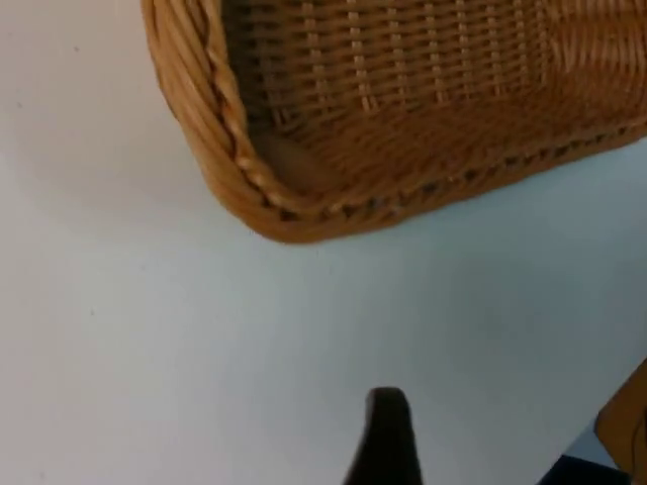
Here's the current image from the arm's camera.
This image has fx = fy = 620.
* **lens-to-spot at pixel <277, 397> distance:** 247 mm
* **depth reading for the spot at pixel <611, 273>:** 399 mm
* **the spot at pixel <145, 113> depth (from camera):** 202 mm
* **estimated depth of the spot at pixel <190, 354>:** 222 mm
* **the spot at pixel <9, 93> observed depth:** 177 mm
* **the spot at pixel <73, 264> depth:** 190 mm
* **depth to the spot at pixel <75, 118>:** 188 mm
